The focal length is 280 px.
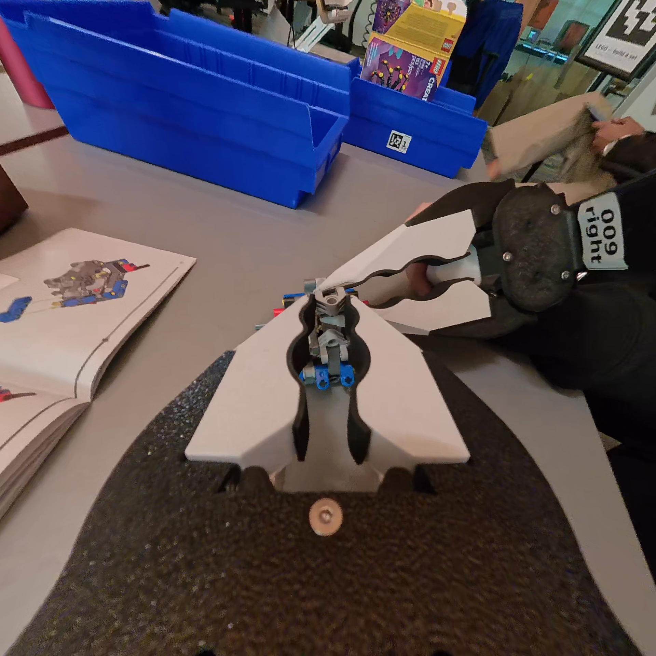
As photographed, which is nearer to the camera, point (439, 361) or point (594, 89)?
point (439, 361)

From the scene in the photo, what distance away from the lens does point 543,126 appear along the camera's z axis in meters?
1.000

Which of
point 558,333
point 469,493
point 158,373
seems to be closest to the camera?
point 469,493

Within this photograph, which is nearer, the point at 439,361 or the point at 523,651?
the point at 523,651

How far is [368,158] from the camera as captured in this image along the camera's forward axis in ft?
1.746

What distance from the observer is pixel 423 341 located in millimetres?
235

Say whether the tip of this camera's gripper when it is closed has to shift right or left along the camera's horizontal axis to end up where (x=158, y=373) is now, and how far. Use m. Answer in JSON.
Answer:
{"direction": "left", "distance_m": 0.107}

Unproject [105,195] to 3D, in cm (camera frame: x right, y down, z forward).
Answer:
(-21.5, -12.8, 26.6)

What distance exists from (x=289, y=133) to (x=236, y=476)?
28.4 cm

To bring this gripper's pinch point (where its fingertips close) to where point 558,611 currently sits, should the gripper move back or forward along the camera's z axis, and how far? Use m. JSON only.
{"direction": "back", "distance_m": 0.113}

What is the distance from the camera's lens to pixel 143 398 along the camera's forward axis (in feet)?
0.531

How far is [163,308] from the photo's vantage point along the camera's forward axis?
0.203m

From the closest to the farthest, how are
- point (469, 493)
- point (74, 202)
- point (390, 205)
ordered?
point (469, 493) → point (74, 202) → point (390, 205)

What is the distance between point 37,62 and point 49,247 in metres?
0.202

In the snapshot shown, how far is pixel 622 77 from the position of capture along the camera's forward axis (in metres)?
1.087

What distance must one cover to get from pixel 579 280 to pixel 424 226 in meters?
0.168

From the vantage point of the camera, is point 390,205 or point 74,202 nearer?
point 74,202

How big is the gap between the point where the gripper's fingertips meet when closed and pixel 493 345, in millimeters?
184

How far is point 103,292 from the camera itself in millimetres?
191

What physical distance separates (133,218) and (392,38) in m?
0.516

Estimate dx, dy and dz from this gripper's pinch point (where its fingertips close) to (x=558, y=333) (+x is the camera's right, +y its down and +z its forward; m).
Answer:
(0.187, 0.019, 0.070)

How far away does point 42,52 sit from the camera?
0.247 m

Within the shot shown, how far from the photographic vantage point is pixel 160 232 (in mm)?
250

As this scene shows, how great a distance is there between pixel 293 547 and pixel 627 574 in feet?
0.761

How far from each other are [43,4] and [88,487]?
1.394 feet

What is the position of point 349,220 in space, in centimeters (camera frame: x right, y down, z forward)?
(2.5, -12.9, 32.9)

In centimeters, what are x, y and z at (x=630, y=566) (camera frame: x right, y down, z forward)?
(17.4, 13.8, 15.9)
